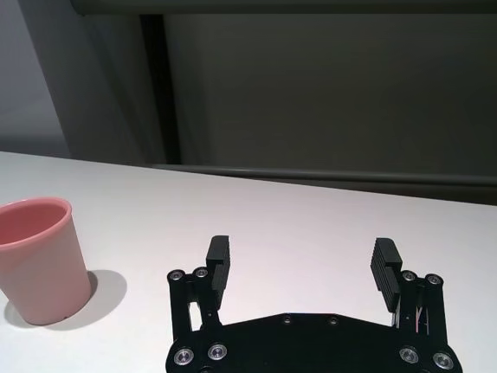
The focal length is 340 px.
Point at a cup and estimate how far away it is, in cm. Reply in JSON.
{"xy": [39, 259], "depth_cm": 22.6}
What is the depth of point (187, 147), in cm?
98.1
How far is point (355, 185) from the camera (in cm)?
81.6
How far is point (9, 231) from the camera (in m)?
0.25
